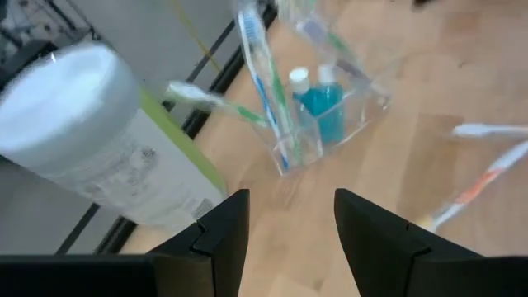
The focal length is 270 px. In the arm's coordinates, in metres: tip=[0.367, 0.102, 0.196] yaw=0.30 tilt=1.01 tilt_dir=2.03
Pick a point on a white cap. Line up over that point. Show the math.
White cap: at (299, 79)
Where the gripper would land: (325, 286)
Offset right in the image: about 0.003 m
Offset up in the image: about 0.190 m
Image right, in the arm's axes = (cos(yaw), sin(yaw)) = (cos(0.30), sin(0.30)) = (0.955, 0.296)
Image up, in the arm's axes = (-sin(yaw), cos(yaw)) = (-0.296, 0.955)
Move = offset right * image right + offset up * image up = 0.003 * (0.955, 0.296) + 0.190 * (-0.296, 0.955) = (-0.053, 0.182) m
Target = tip + move = (0.367, 0.102) + (-0.053, 0.182) = (0.314, 0.284) m
Distance to move = sqrt((-0.053)^2 + 0.182^2) = 0.190 m
Lined up before the move (within 0.02 m)? 0.190 >= 0.02, so no
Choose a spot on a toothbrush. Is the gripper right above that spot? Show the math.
Toothbrush: at (184, 91)
Where the gripper would land: (325, 286)
Offset right in the image: about -0.101 m
Offset up in the image: about 0.144 m
Image right, in the arm's axes = (cos(yaw), sin(yaw)) = (cos(0.30), sin(0.30)) = (0.955, 0.296)
Image up, in the arm's axes = (-sin(yaw), cos(yaw)) = (-0.296, 0.955)
Move = offset right * image right + offset up * image up = -0.101 * (0.955, 0.296) + 0.144 * (-0.296, 0.955) = (-0.139, 0.108) m
Target = tip + move = (0.367, 0.102) + (-0.139, 0.108) = (0.228, 0.210) m
Distance to move = sqrt((-0.139)^2 + 0.108^2) = 0.176 m
Lined up (within 0.02 m)? 0.176 >= 0.02, so no
